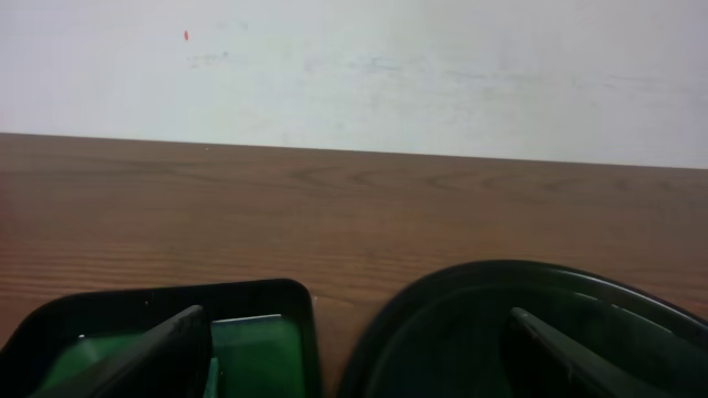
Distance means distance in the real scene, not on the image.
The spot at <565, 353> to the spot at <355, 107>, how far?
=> about 0.527 metres
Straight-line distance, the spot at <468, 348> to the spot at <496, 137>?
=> about 0.423 metres
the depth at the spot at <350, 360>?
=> about 0.257 metres
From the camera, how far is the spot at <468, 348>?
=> about 0.288 metres
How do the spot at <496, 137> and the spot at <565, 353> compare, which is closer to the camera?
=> the spot at <565, 353>
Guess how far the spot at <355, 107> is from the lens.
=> about 0.566 metres
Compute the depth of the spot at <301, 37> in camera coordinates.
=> about 0.508 metres
